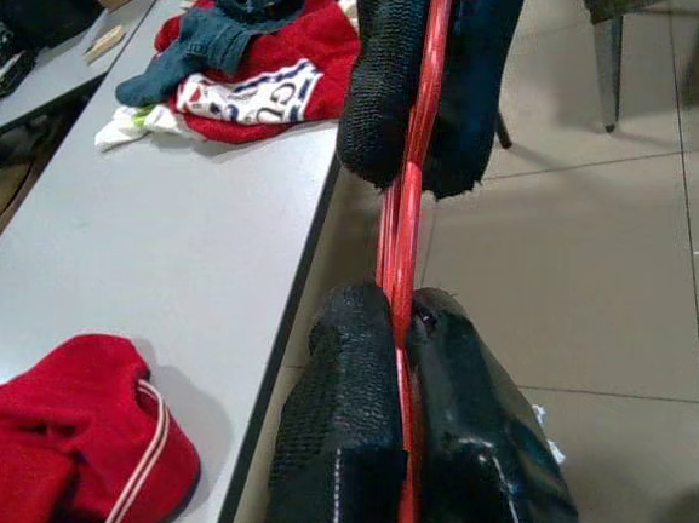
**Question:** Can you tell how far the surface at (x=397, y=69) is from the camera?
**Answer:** I'd estimate 10 centimetres.

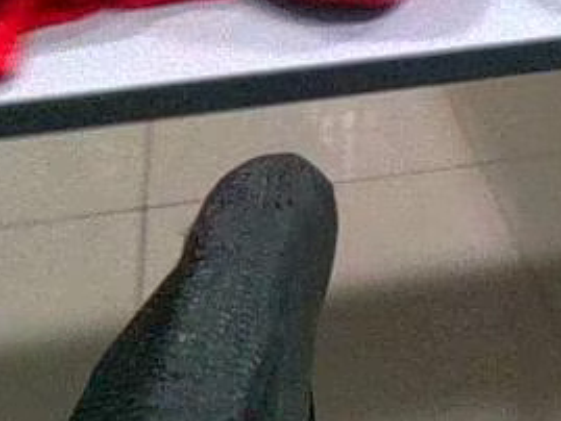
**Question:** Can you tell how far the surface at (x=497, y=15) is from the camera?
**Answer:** I'd estimate 34 centimetres.

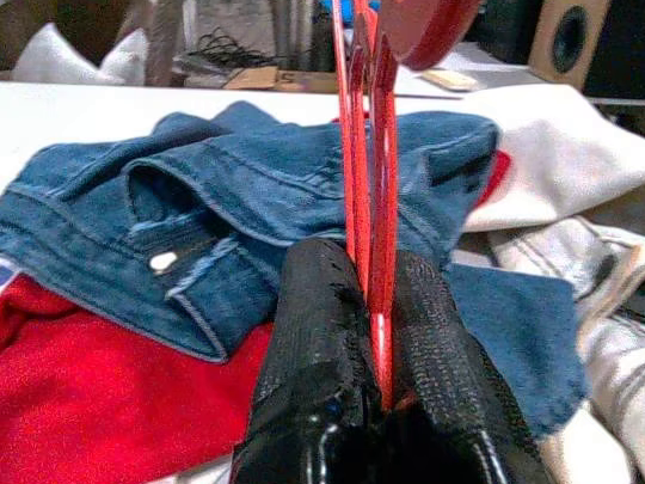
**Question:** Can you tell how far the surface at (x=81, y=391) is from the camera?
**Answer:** I'd estimate 19 centimetres.

